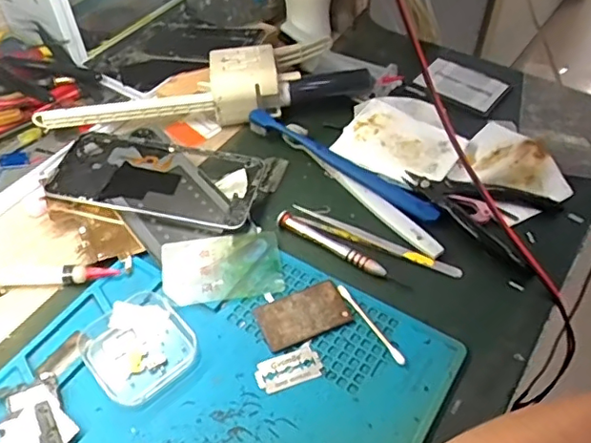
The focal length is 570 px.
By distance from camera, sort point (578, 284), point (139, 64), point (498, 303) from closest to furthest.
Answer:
point (498, 303), point (578, 284), point (139, 64)

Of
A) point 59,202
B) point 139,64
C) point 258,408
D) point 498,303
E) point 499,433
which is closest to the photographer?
point 499,433

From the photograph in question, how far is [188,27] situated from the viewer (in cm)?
63.3

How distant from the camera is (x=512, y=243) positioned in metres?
0.411

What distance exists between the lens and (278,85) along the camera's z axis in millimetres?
508

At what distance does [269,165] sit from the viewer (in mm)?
501

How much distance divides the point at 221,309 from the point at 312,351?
71mm

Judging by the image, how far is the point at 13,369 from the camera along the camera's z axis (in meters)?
0.371

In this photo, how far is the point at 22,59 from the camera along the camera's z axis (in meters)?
0.555

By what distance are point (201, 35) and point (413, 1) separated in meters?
0.230

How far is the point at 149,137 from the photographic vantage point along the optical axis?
49.9 centimetres

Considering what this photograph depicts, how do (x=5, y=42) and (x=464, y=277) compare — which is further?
(x=5, y=42)

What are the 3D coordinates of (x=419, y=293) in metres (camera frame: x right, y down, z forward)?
(0.088, 0.051, 0.401)

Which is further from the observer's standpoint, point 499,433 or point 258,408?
point 258,408

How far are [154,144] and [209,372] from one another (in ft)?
0.701

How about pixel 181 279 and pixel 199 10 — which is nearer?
pixel 181 279

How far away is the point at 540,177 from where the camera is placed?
0.462 m

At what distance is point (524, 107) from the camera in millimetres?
558

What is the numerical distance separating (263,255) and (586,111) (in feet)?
1.090

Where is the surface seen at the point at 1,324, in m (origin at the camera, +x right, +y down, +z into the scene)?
(-0.208, 0.072, 0.402)

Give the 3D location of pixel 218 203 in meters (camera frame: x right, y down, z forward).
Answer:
(-0.061, -0.014, 0.454)

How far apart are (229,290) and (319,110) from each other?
0.690ft

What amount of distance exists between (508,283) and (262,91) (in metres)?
0.261
